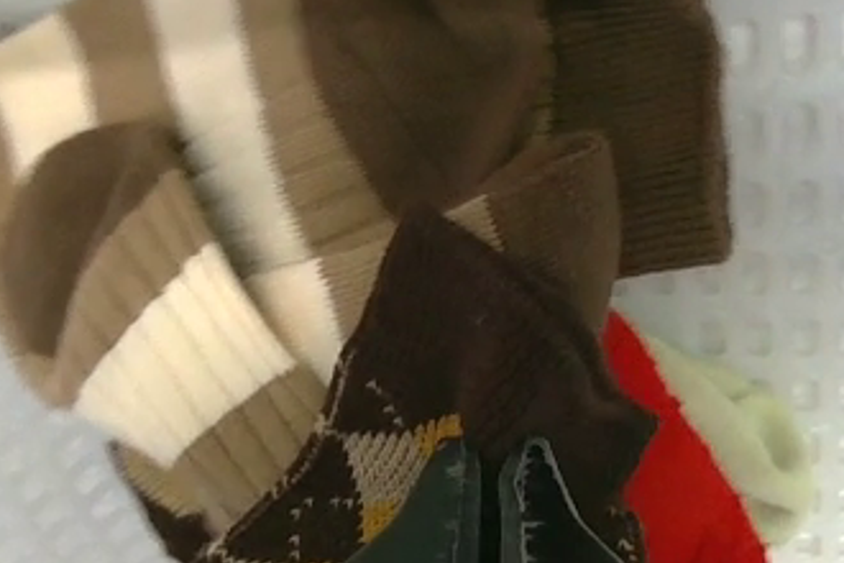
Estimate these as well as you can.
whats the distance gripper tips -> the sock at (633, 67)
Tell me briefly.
The separation between the fingertips and the sock at (633, 67) measures 6.7 cm.
